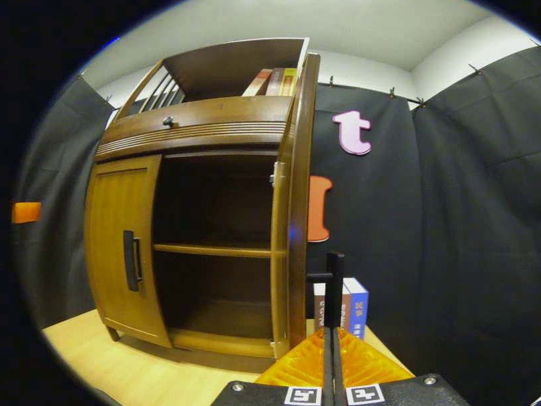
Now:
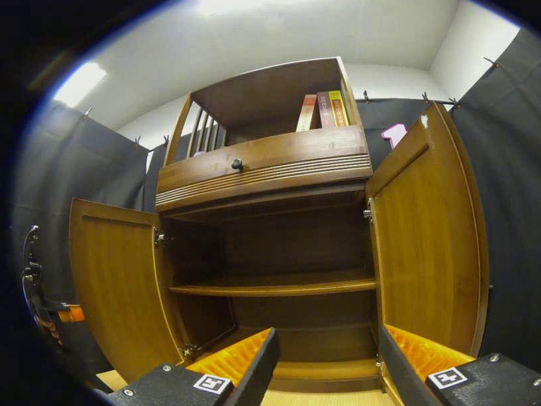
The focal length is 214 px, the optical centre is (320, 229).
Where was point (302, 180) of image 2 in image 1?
[222, 140]
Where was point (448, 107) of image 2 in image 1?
[413, 105]
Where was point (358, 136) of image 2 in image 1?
[286, 106]
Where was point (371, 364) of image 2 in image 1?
[267, 344]
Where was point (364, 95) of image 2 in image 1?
[330, 80]
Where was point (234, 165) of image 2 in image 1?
[165, 122]
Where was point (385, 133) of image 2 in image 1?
[337, 117]
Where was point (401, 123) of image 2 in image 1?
[357, 110]
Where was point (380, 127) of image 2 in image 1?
[334, 111]
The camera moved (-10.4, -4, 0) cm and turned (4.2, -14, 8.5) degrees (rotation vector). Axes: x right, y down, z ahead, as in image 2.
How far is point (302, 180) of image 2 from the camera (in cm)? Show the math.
Same point in image 1: (222, 140)
Lens distortion: too large to triangulate
Depth by eye ≈ 43.8 cm
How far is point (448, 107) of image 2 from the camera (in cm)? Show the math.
Same point in image 1: (413, 105)
Lens distortion: too large to triangulate
Depth by eye ≈ 104.2 cm
